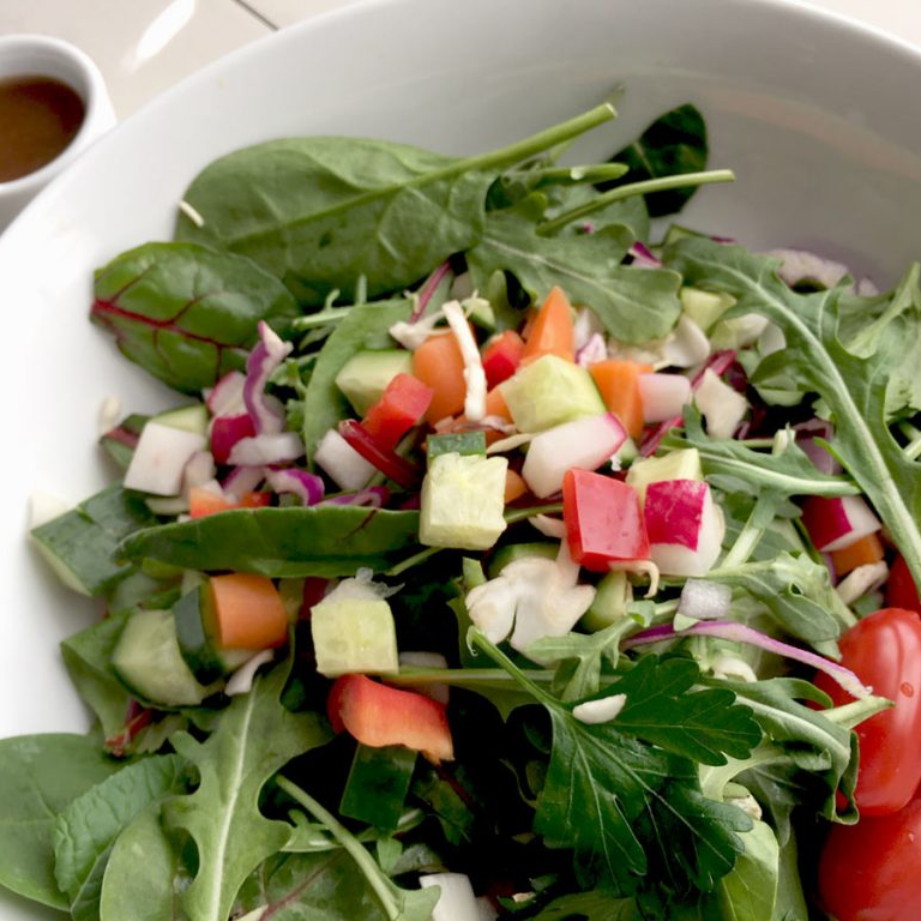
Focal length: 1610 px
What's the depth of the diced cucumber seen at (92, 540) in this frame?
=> I'd say 322 millimeters.
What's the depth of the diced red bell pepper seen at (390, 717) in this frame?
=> I'd say 293 millimeters.
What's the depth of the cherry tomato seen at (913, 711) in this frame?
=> I'd say 300 millimeters.
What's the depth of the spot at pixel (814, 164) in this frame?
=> I'd say 349 millimeters.
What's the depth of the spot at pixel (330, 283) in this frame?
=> I'd say 340 millimeters.
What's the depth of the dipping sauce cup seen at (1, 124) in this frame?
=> I'd say 374 millimeters.
